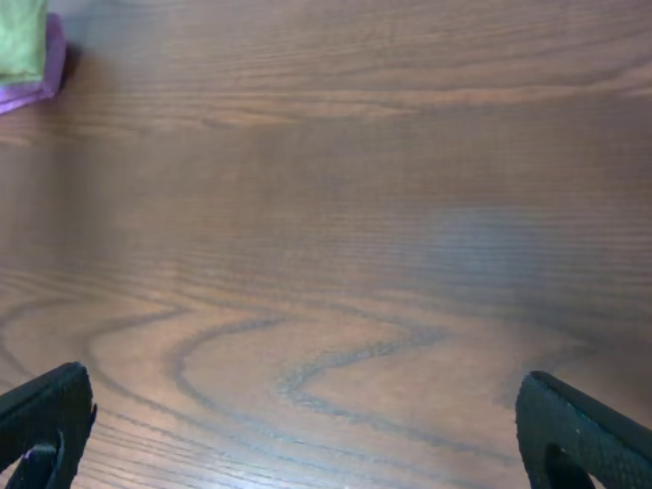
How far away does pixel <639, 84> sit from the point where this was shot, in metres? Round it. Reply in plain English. Along the camera's viewing axis, pixel <639, 84> is 0.32 metres out.
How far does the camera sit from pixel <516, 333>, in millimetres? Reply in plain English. From where the picture was taken, pixel <516, 333> is about 272 millimetres away.
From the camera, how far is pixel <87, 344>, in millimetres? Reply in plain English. The distance from the camera to pixel <87, 344> is 355 millimetres.
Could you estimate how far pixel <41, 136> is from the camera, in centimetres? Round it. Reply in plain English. The distance from the camera to pixel <41, 136> is 50 centimetres.
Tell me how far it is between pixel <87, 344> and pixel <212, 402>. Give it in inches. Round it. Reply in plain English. Straight-line distance, pixel <87, 344> to pixel <212, 402>: 5 inches.
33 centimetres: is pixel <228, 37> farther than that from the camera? Yes
